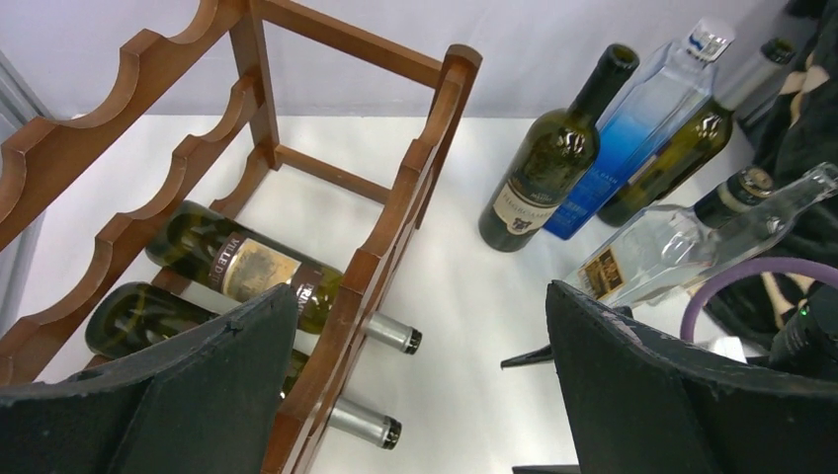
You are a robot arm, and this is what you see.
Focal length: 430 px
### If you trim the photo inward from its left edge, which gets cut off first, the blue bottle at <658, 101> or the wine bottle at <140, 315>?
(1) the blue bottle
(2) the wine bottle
2

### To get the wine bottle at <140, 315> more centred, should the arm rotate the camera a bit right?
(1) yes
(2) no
2

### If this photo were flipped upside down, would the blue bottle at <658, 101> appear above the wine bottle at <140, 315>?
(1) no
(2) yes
1

